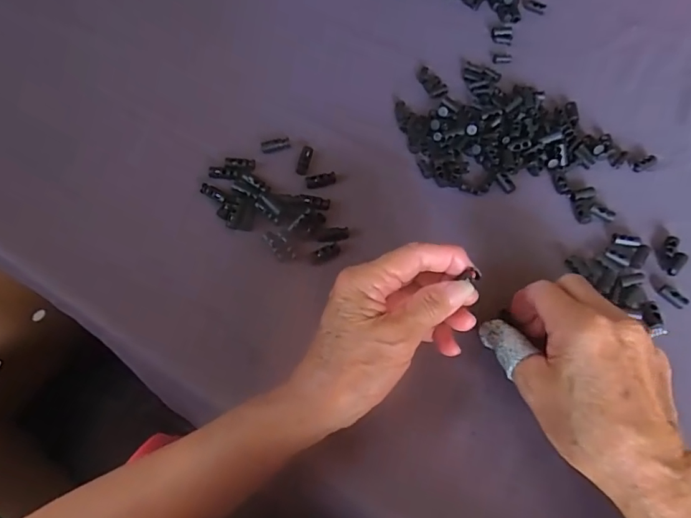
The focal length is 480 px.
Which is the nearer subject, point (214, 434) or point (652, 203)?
point (214, 434)

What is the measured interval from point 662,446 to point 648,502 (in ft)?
0.09

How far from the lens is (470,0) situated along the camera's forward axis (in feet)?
1.58

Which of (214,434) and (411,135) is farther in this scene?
(411,135)

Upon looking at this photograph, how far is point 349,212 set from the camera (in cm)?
37.7

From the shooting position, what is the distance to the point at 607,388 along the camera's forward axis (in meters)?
0.25

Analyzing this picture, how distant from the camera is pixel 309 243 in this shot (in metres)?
0.36

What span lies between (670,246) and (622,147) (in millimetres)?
99

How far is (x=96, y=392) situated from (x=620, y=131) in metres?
0.86

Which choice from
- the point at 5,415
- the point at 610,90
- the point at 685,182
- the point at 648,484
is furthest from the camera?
the point at 5,415

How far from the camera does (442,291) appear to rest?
0.28 meters

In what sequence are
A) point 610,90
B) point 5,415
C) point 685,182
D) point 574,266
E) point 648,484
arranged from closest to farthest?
point 648,484 < point 574,266 < point 685,182 < point 610,90 < point 5,415

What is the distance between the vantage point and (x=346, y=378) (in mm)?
252

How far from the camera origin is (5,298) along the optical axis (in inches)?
26.03

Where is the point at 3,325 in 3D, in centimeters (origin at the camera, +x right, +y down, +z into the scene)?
(-49.6, 9.7, 67.4)

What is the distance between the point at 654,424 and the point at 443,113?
27.7 cm

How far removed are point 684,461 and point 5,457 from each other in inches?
34.76

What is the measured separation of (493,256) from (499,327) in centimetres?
6.8

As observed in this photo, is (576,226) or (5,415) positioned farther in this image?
(5,415)

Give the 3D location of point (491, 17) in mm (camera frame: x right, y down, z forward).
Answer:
(143, -238, 473)

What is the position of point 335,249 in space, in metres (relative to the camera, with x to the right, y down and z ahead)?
(-0.008, -0.007, 0.360)

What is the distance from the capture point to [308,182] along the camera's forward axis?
38.5cm

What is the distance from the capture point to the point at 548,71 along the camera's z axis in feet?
1.48
